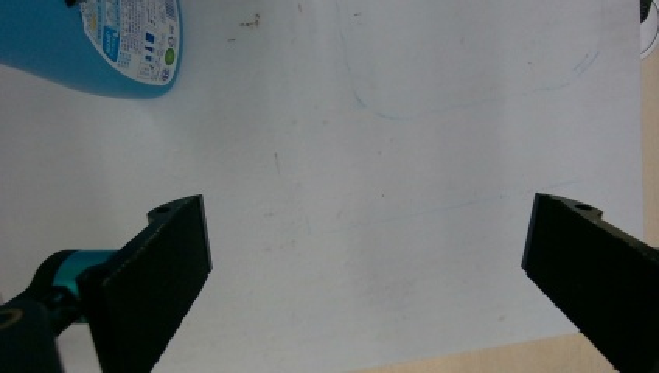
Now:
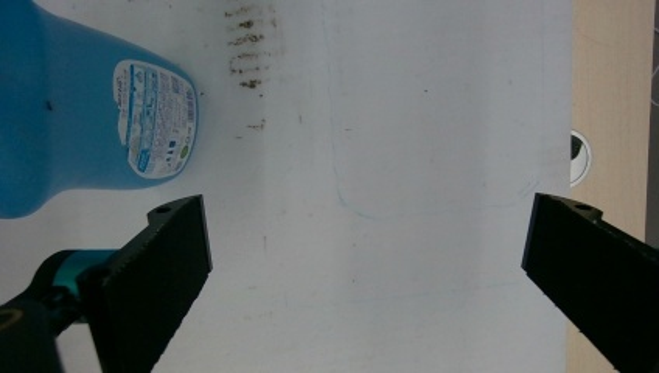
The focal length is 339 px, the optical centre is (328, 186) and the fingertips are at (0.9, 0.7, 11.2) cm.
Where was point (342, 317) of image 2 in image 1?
[374, 240]
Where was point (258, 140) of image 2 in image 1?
[255, 40]
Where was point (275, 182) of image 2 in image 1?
[280, 88]
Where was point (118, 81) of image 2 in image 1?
out of view
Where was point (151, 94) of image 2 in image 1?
out of view
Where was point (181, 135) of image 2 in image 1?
[160, 31]
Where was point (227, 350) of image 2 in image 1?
[250, 287]
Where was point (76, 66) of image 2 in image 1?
out of view
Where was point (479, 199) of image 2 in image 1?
[525, 82]
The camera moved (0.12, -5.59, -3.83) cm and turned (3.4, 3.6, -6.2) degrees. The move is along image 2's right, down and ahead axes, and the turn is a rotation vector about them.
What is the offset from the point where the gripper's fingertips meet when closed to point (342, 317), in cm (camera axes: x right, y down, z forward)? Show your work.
Match in image 1: (374, 240)
Lens distortion: small
Corrected for the turn = (374, 240) rotated by (-3.4, -3.6, 6.2) degrees = (346, 264)
Parallax in y = 264 - 317 = -53 px
Pixels from centre = 264 - 186 = 78 px
Depth = (focal length · move down - pixels from centre · move ahead) / parallax = (339 · (-5.59) - 78 · (-3.83)) / (-53) = (-1895.01 - (-298.74)) / (-53) = -1596.27 / (-53) = 30.1 cm
Right of the camera = (x - centre x) · depth / focal length = (342 - 328) · 30.1 / 339 = 1.2 cm
Down from the camera = (y - centre y) · depth / focal length = (317 - 186) · 30.1 / 339 = 11.6 cm
From the fingertips = (right, down, depth) - fingertips = (1.2, 11.6, 30.1) - (0.9, 0.7, 11.2) = (0.3, 10.9, 18.9) cm
Would the fingertips close on that exact spot? no
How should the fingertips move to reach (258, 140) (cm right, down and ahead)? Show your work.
Match in image 1: (255, 40)
Lens distortion: small
Corrected for the turn = (255, 40) rotated by (-3.4, -3.6, 6.2) degrees = (250, 53)
Parallax in y = 53 - 140 = -87 px
Pixels from centre = 53 - 186 = -133 px
Depth = (focal length · move down - pixels from centre · move ahead) / parallax = (339 · (-5.59) - (-133) · (-3.83)) / (-87) = (-1895.01 - 509.39) / (-87) = -2404.4 / (-87) = 27.6 cm
Right of the camera = (x - centre x) · depth / focal length = (258 - 328) · 27.6 / 339 = -5.7 cm
Down from the camera = (y - centre y) · depth / focal length = (140 - 186) · 27.6 / 339 = -3.7 cm
From the fingertips = (right, down, depth) - fingertips = (-5.7, -3.7, 27.6) - (0.9, 0.7, 11.2) = (-6.6, -4.4, 16.4) cm
Would the fingertips close on that exact spot? no
